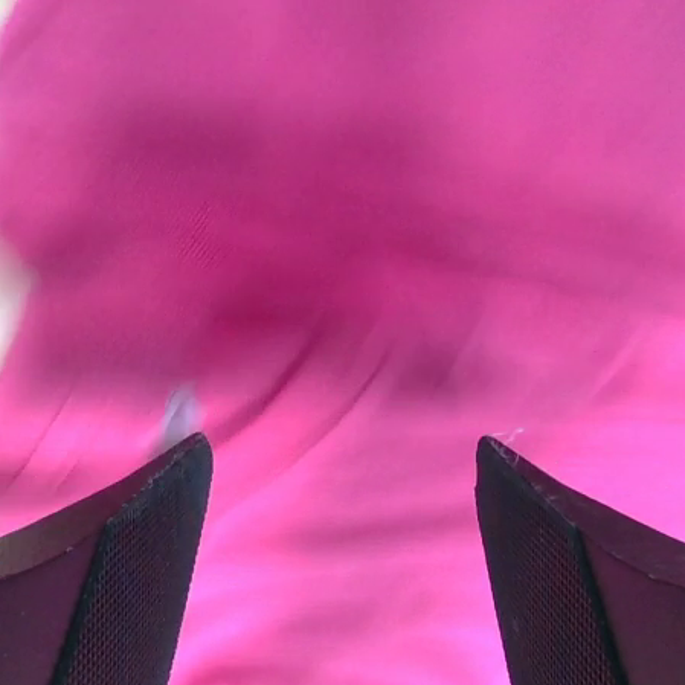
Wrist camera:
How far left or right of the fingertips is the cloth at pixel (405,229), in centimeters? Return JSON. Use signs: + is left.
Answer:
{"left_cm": -1.6}
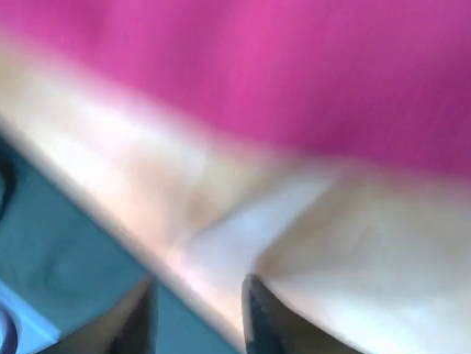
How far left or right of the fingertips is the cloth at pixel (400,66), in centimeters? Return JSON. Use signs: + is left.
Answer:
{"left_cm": -4.4}
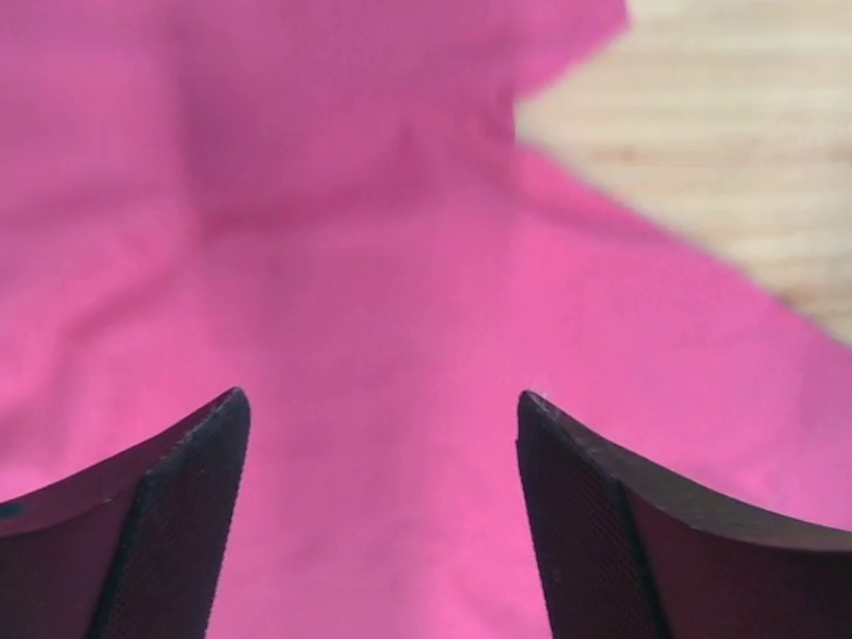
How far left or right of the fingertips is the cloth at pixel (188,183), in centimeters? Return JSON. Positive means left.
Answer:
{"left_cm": 7.6}
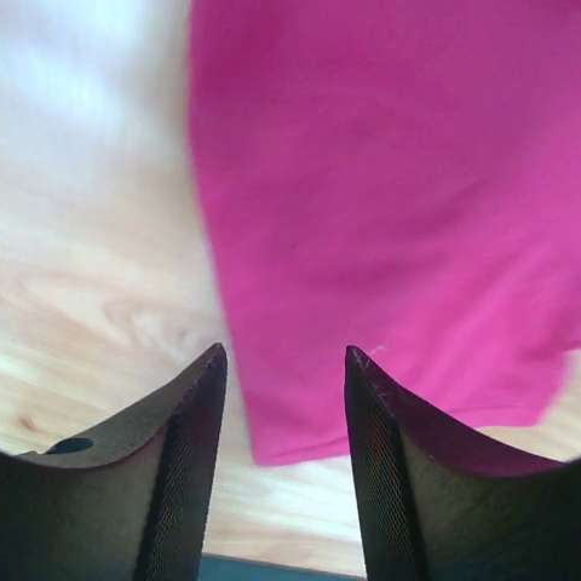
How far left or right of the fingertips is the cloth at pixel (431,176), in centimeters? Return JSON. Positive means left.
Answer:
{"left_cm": -5.0}
